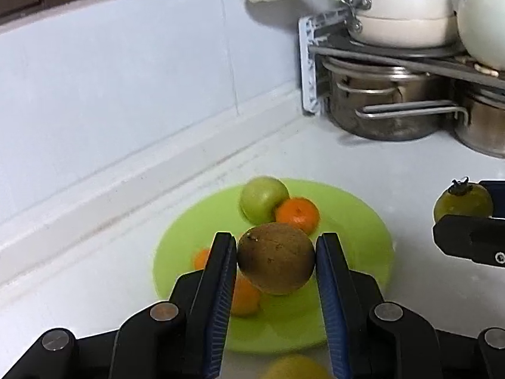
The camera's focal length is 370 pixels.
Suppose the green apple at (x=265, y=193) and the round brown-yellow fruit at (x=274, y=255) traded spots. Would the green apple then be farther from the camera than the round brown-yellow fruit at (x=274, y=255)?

no

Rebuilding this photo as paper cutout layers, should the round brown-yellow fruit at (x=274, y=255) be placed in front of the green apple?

yes

